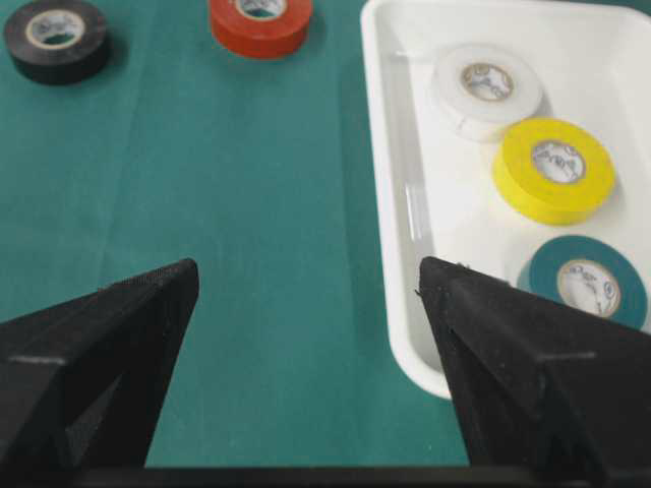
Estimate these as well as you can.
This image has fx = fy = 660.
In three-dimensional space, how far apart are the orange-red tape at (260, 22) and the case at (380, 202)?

About 16.4 cm

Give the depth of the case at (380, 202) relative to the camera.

About 37.2 cm

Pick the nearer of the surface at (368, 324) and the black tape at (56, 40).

The surface at (368, 324)

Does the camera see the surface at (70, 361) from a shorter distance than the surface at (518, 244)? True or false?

True

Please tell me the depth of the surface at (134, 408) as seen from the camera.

About 12.3 cm

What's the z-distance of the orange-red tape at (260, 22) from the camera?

About 44.5 cm

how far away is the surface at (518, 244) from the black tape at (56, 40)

About 32.1 cm

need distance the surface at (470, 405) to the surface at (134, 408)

About 6.3 cm

